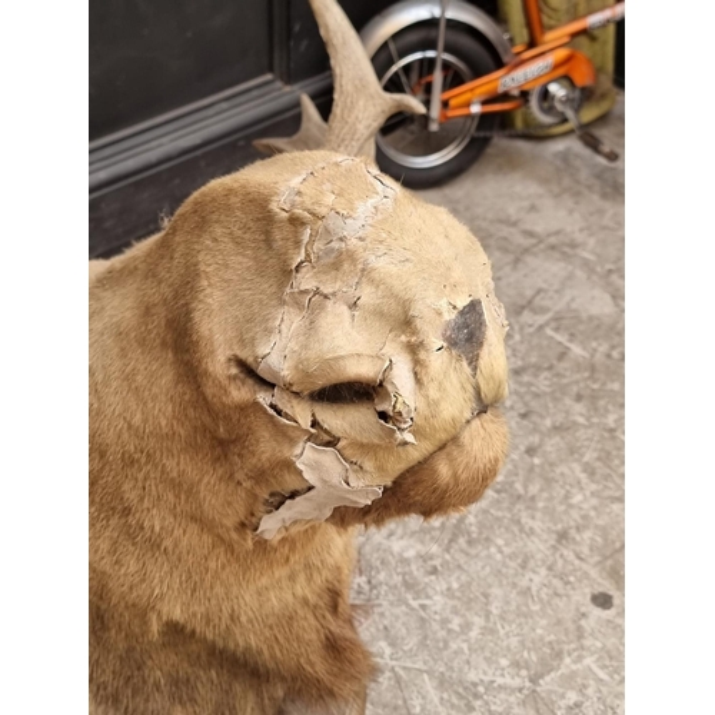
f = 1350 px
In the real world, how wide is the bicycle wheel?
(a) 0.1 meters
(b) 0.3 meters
(b)
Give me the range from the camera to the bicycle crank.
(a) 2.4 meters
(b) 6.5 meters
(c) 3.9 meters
(a)
